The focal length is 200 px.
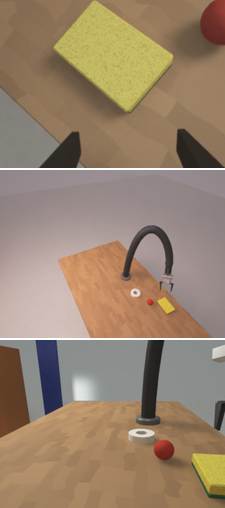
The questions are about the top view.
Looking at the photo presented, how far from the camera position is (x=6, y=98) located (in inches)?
38.44

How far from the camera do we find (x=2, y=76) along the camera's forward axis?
0.252m

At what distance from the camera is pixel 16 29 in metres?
0.264

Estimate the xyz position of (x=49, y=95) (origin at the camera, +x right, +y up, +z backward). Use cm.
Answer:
(-7.2, -1.3, -23.0)

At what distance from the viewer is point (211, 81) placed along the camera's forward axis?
0.626ft

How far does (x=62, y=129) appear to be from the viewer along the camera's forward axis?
0.711ft

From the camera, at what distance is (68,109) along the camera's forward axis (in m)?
0.220

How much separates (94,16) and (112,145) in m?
0.137

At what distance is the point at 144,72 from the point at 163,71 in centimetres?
2.0

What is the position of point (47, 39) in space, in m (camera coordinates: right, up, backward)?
(-0.078, 0.054, -0.249)

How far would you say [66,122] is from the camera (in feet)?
0.713

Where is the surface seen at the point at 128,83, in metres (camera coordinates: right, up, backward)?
(0.015, 0.001, -0.186)

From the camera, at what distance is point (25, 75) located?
24.4cm

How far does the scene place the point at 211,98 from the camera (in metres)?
0.187
